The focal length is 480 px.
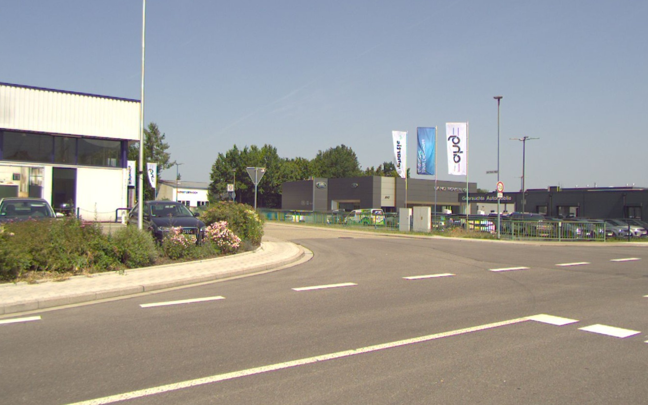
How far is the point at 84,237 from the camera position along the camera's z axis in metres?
10.3

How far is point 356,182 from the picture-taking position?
6961 cm

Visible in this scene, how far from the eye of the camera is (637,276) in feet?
36.7

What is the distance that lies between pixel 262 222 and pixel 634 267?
36.6ft

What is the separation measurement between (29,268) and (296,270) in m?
5.86

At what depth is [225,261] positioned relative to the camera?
12.2 m

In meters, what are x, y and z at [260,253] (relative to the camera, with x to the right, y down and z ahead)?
(-1.86, 1.43, 13.82)

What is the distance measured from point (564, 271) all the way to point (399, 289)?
17.1 feet

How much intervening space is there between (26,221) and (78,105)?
53.1 feet

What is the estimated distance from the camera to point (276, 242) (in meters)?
17.0

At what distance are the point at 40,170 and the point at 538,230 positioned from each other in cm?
2843

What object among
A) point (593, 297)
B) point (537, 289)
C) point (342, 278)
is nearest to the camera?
point (593, 297)

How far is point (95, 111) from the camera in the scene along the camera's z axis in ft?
79.3

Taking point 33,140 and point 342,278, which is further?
point 33,140

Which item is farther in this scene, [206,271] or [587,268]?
[587,268]

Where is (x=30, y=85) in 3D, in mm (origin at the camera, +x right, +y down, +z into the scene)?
(-14473, -5592, 22391)

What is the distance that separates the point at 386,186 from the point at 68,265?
61.3m

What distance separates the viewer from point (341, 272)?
1151cm

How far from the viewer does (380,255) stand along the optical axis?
15232 mm

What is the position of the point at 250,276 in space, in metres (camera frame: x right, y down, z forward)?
(-1.63, 1.57, 10.46)

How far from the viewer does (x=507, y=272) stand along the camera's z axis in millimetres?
11627

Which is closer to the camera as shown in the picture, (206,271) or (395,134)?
(206,271)

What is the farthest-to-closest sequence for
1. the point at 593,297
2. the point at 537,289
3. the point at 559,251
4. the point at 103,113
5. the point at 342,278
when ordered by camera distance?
1. the point at 103,113
2. the point at 559,251
3. the point at 342,278
4. the point at 537,289
5. the point at 593,297
